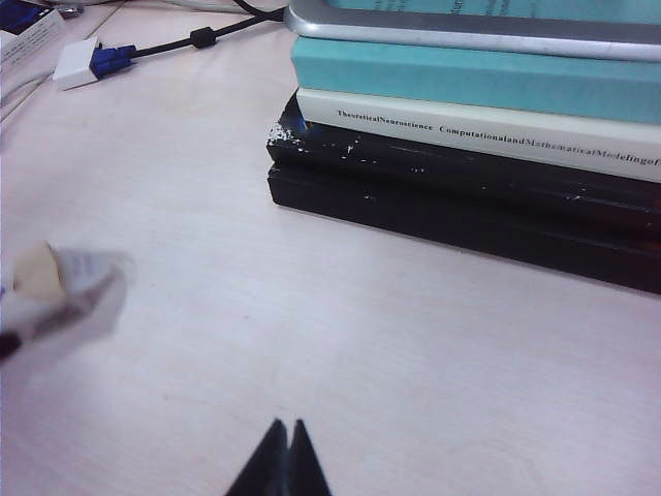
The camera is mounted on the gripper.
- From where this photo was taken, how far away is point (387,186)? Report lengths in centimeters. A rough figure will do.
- 29 cm
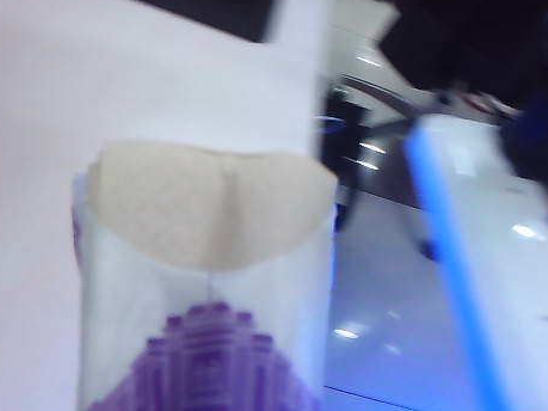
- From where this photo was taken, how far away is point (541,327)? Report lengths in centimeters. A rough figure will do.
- 31 cm
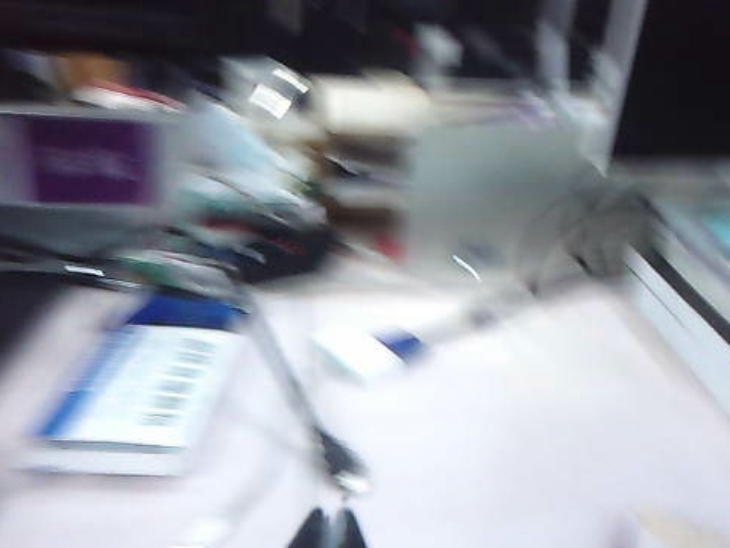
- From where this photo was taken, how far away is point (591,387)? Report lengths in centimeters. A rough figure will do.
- 54 cm
